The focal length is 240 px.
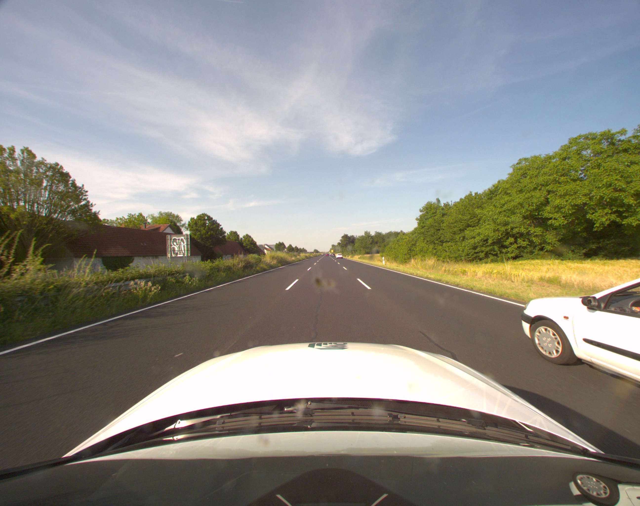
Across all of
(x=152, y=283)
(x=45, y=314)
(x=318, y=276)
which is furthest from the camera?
(x=318, y=276)

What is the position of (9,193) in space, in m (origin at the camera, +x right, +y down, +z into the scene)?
(-26.02, -4.69, 19.75)

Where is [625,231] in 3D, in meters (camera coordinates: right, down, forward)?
(24.17, -1.61, 19.23)

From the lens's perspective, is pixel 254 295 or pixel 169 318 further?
pixel 254 295

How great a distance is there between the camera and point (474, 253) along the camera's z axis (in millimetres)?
26341

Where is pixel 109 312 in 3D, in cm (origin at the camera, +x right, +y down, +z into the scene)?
(-580, 162, 646)

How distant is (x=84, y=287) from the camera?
657 centimetres

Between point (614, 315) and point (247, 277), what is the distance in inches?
623

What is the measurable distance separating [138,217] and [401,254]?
7849 centimetres

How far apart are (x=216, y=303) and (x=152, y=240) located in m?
38.2

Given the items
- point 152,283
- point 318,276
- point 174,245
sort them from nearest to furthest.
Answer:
1. point 152,283
2. point 318,276
3. point 174,245

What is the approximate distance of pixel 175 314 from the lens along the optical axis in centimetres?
628

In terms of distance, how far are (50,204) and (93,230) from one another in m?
8.27

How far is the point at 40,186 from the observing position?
19.2 meters

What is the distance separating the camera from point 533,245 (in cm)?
2273

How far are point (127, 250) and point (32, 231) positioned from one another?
10033mm

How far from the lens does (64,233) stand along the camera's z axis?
22599 mm

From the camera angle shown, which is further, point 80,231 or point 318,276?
point 80,231

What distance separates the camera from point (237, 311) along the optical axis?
21.1 feet

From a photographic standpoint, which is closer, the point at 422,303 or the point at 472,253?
the point at 422,303

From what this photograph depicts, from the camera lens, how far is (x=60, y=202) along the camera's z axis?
2413cm

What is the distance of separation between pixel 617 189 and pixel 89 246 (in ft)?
157

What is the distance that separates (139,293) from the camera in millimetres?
7625
